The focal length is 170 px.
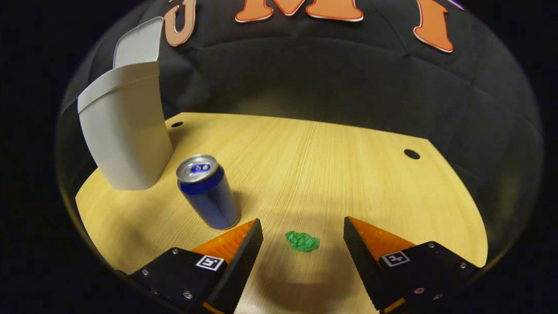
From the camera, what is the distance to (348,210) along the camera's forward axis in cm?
24.1

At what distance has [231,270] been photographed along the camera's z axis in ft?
0.237

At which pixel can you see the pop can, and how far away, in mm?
(208, 191), 168 mm

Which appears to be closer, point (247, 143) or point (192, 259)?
point (192, 259)

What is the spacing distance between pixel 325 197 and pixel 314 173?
0.229 ft

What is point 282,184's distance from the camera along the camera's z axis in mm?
304

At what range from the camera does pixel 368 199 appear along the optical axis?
256mm

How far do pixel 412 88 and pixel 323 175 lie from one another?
17.04 inches

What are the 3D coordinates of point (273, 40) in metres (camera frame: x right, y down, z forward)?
(-0.030, -0.395, 0.373)

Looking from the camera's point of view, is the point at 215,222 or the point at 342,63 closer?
the point at 215,222

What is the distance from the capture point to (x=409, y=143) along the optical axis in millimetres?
421

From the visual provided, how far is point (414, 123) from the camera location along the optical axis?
1.377ft

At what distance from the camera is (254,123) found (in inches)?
21.54

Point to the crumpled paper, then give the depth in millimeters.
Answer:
(302, 241), 189 millimeters

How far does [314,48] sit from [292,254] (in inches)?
21.24

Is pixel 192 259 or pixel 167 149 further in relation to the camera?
pixel 167 149

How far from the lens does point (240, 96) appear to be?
1.835ft

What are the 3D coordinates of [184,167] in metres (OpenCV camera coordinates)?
(-0.113, 0.014, 0.172)

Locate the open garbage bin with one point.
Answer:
(124, 128)

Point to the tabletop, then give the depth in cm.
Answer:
[327, 169], 33.8 cm

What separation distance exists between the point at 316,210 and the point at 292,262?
0.104 metres
